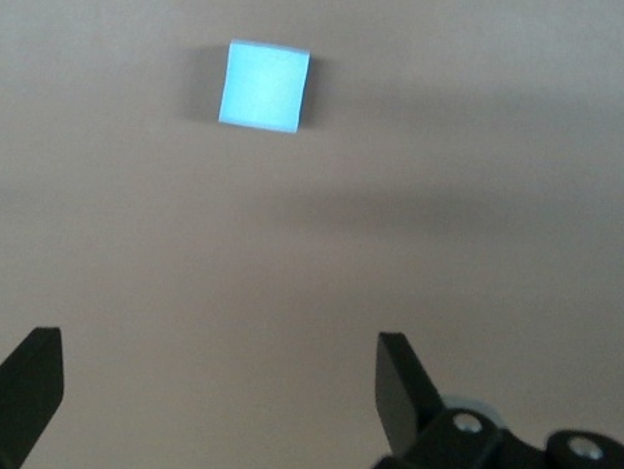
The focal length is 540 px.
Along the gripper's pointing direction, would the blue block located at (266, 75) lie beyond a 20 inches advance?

no

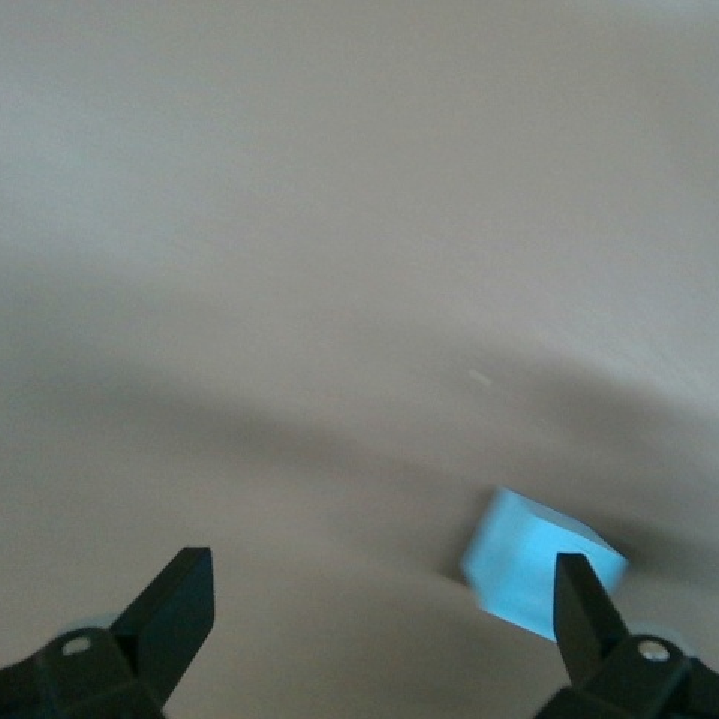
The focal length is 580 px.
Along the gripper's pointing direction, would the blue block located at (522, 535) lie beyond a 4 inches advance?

yes

